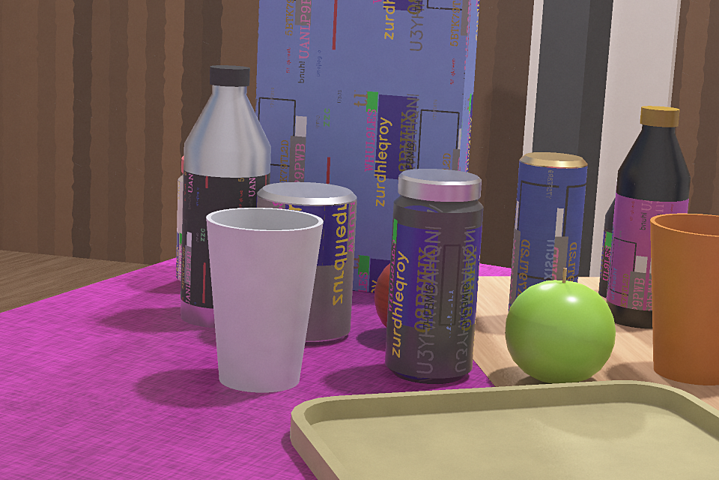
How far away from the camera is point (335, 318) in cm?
100.3

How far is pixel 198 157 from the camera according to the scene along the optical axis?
1014mm

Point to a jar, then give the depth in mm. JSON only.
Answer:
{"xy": [434, 275], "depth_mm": 906}

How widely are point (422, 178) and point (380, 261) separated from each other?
0.259m

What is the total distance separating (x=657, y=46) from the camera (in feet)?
11.569

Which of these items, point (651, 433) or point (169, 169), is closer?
point (651, 433)

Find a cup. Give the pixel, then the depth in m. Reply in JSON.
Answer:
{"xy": [262, 293], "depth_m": 0.872}

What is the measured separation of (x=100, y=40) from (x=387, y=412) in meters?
3.798

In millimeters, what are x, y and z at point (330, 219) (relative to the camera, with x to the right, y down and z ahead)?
(-21, -15, 983)

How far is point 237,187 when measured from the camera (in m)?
1.015

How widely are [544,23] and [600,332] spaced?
62.28 inches

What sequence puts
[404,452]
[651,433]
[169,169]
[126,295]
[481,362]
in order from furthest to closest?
[169,169]
[126,295]
[481,362]
[651,433]
[404,452]

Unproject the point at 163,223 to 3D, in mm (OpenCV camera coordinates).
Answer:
(-652, -54, 4550)

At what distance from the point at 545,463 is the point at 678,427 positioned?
119mm

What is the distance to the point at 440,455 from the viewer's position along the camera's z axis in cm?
78.8

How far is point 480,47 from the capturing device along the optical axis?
4.223 meters

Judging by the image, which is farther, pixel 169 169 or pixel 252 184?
pixel 169 169

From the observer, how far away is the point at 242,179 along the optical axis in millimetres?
1015

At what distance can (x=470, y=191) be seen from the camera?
0.905m
